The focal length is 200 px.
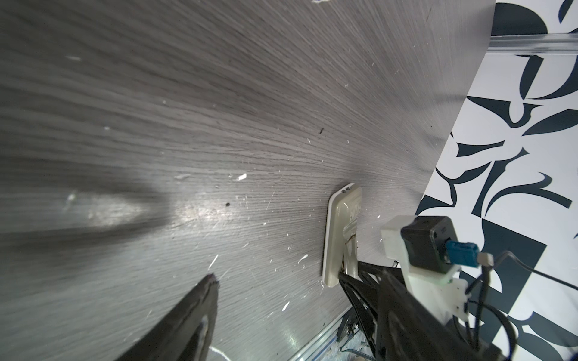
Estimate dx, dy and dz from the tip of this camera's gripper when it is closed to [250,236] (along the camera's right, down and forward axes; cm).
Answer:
(-3.4, -0.6, 5.8)

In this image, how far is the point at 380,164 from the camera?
0.958 ft

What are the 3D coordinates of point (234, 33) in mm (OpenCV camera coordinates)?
(-30, -62, 96)

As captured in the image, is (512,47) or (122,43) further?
(512,47)

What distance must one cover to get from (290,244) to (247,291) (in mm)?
53

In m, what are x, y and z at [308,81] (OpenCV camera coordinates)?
(0.008, -0.059, 0.140)

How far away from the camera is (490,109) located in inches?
24.30

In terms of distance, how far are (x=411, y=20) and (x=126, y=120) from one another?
26.4 cm

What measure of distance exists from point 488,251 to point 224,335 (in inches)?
29.99

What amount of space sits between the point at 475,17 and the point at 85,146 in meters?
0.590

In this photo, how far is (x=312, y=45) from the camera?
0.435 ft

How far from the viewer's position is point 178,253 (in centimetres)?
11.5

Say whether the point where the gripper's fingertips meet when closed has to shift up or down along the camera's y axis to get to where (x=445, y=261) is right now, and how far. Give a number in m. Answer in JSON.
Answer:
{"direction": "down", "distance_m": 0.019}

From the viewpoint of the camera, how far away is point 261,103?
0.120 meters

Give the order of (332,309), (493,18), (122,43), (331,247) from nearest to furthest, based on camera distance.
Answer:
(122,43)
(331,247)
(332,309)
(493,18)

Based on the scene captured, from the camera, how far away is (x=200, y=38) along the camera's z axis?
0.088 meters

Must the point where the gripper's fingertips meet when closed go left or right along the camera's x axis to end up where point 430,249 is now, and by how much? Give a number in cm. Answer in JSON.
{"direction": "right", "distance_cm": 11.0}

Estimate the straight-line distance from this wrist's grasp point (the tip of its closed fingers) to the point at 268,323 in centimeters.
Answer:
16.4

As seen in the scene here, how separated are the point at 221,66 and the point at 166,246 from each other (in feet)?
0.303

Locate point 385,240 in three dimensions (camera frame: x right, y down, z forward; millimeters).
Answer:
(85, 60, 191)

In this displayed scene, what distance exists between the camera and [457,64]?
40.7 centimetres

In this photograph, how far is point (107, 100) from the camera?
74 mm

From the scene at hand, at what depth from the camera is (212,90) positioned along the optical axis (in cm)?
9.8

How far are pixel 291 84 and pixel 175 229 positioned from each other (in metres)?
0.106

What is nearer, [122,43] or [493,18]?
[122,43]

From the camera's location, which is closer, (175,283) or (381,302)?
(381,302)

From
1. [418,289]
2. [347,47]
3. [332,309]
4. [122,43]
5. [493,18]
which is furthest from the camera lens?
[493,18]
